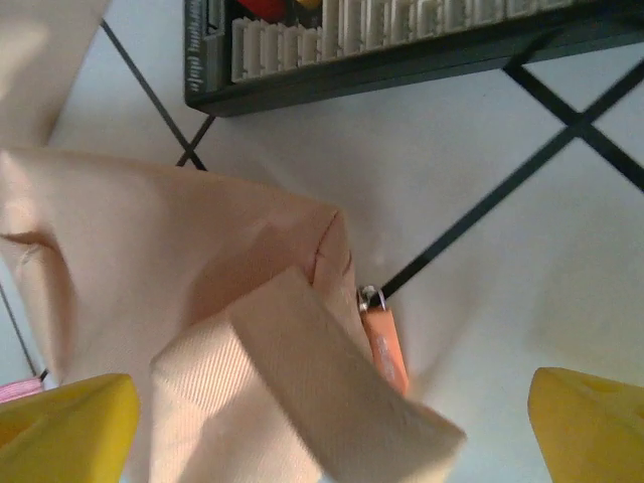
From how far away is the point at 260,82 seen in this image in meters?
0.128

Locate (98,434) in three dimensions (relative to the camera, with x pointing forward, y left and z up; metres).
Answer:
(0.079, 0.045, -0.038)

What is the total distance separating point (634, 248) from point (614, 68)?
4.2cm

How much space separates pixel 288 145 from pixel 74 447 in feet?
0.349

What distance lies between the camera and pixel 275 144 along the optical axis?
145mm

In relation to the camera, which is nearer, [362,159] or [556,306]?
[556,306]

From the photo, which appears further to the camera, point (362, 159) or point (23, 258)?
point (23, 258)

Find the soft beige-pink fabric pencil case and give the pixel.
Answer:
(180,252)

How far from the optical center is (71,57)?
20.5cm

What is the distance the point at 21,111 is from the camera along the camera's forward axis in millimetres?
211

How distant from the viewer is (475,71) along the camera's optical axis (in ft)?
0.354

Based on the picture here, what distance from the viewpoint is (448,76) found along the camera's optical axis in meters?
0.111

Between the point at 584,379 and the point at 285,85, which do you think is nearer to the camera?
the point at 584,379

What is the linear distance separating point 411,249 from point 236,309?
5.4 cm

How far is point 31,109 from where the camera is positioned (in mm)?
213

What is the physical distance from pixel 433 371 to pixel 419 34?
9.3cm

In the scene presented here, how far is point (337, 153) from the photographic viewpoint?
5.20 inches

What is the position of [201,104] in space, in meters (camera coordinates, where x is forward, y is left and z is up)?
(0.141, 0.043, 0.050)
